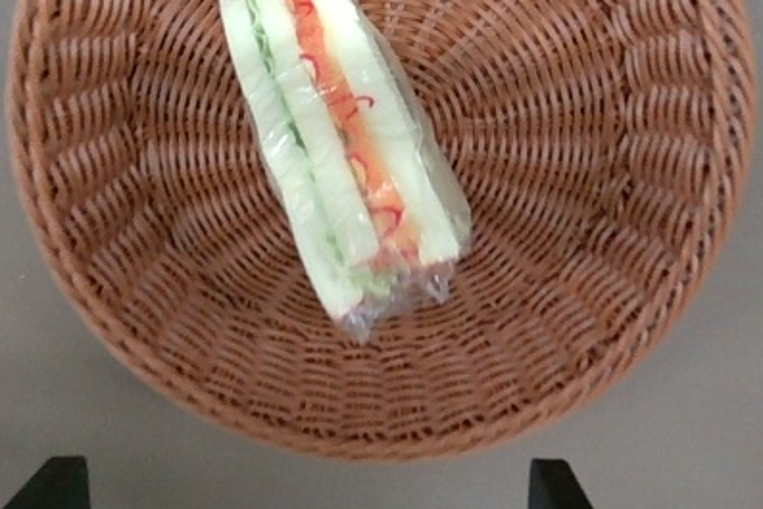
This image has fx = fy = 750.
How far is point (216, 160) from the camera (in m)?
0.336
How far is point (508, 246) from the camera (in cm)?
35.0
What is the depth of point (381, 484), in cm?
41.9
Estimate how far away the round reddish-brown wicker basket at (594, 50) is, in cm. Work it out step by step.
True size ~ 28.6 cm
Opposite edges: (8, 110), (754, 110)
Size in pixels = 754 - 8 = 746 px
Depth = focal length * true size / size in pixels = 750 * 28.6 / 746 = 28.8 cm
